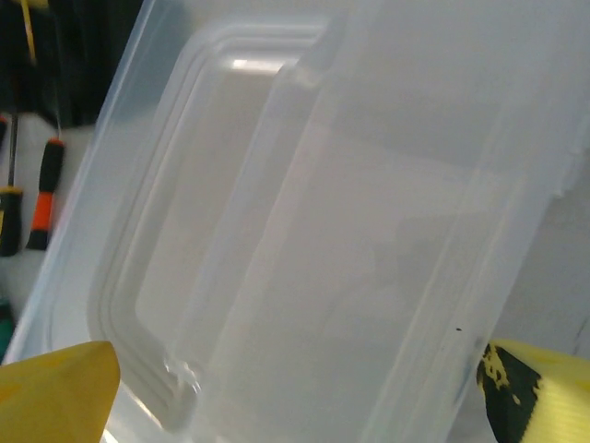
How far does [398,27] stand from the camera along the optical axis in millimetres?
212

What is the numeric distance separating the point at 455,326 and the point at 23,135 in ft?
1.252

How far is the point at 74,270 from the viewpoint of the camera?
287 millimetres

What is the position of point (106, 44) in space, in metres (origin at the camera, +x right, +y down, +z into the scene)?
(-0.072, -0.069, 0.140)

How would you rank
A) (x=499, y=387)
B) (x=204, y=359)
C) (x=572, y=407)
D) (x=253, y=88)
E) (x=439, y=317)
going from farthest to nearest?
(x=253, y=88) → (x=204, y=359) → (x=439, y=317) → (x=499, y=387) → (x=572, y=407)

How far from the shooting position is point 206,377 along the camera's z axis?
22.1 cm

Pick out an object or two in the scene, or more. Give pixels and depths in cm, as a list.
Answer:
- case lid [304, 232]: 21.4 cm

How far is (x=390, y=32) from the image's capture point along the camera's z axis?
0.213 m

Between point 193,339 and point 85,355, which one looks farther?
point 193,339

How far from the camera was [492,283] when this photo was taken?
0.190 metres

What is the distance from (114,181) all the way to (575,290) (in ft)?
1.000

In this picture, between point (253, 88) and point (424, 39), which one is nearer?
point (424, 39)

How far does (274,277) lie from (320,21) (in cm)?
16.8

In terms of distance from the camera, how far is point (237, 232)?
0.753ft

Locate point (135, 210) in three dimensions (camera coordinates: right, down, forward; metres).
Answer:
(-0.115, -0.009, 0.269)

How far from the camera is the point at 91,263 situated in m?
0.280

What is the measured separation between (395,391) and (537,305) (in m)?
0.084

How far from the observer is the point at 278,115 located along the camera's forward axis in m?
0.234
